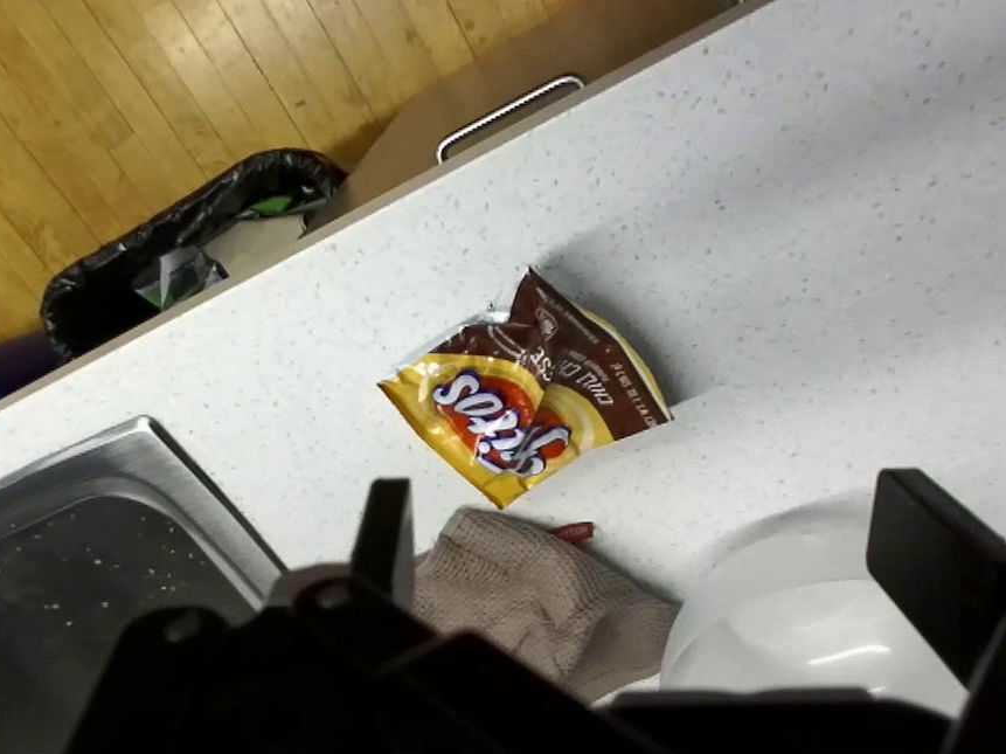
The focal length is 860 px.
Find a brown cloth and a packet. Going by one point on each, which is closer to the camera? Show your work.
Brown cloth: pixel (513, 586), depth ~ 52.8 cm
Packet: pixel (528, 389), depth ~ 45.1 cm
Depths: 45.1 < 52.8
Answer: packet
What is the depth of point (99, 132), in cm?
134.3
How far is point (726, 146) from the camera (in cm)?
41.1
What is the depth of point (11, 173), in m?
1.393
